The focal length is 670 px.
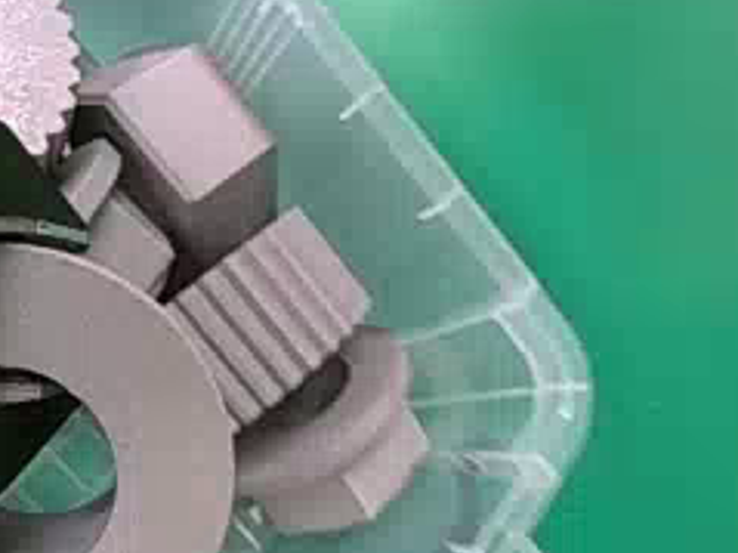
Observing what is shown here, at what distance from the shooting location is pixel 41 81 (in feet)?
0.639

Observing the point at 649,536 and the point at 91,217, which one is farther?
the point at 649,536

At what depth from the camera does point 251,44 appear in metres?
0.261

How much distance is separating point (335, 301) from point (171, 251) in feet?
0.222

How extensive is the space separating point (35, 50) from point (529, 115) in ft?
1.210

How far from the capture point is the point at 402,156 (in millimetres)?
250

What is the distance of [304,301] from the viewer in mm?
247

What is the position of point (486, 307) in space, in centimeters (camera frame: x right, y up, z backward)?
(4.7, -1.3, -26.9)

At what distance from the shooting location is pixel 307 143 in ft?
0.908

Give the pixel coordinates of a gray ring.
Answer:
(171, 474)

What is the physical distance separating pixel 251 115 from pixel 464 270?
106 millimetres

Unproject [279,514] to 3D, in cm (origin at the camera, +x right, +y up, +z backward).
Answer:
(-3.8, -10.1, -27.8)

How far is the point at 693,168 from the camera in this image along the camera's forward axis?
57.0 cm

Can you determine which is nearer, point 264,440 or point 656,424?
point 264,440

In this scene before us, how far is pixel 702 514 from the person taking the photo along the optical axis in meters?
0.475

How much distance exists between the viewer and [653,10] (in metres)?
0.602

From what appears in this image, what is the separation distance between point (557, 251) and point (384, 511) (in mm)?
258

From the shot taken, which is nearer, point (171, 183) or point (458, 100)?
point (171, 183)
